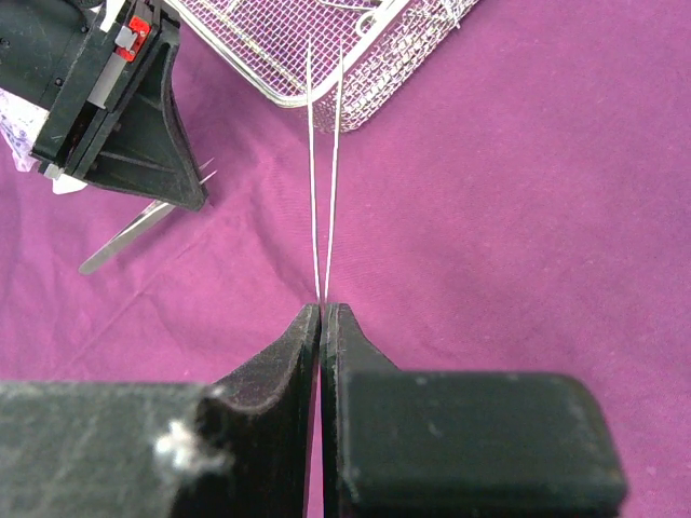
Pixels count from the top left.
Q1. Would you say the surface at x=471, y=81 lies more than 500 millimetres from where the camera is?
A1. no

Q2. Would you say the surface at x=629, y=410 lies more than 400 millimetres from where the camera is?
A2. no

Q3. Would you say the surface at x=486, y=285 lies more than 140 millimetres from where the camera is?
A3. yes

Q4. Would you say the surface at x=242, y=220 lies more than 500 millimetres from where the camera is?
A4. no

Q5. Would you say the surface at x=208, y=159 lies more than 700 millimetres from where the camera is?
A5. no

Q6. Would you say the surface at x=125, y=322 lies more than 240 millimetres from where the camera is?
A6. yes

